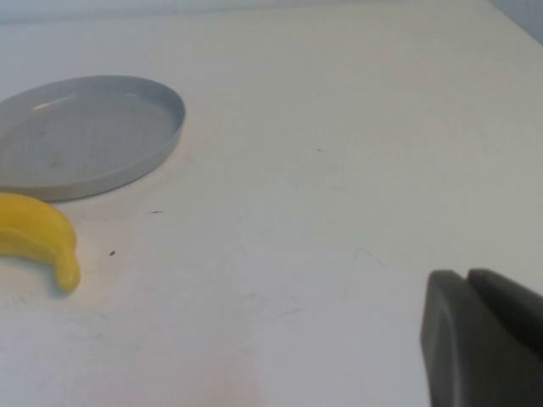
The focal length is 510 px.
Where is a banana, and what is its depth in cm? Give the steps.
Pixel: (36, 232)
Edges: (28, 258), (55, 208)
Size in the image = √((55 − 28)² + (258 − 208)²) = 57 px
Physical size ≈ 3.7 cm
Depth = focal length × physical size / size in the image = 510 × 3.7 / 57 = 33.1 cm
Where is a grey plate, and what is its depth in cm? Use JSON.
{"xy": [80, 137], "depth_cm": 46.7}
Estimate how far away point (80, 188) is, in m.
0.392
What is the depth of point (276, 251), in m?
0.347
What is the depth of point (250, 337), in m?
0.291
